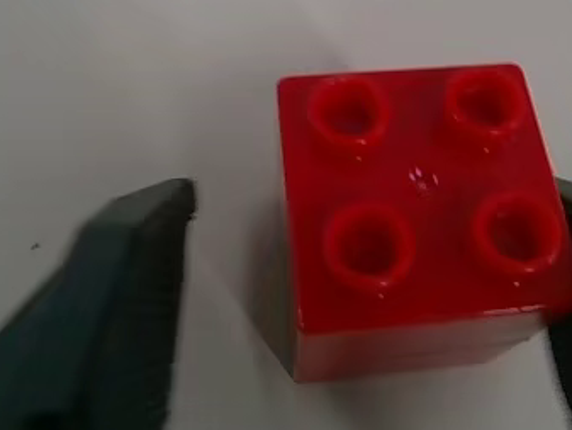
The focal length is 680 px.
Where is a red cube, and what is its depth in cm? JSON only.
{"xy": [430, 243], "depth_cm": 7.6}
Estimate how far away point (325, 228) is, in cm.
7.6
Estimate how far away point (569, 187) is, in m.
0.09
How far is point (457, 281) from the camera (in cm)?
7.4
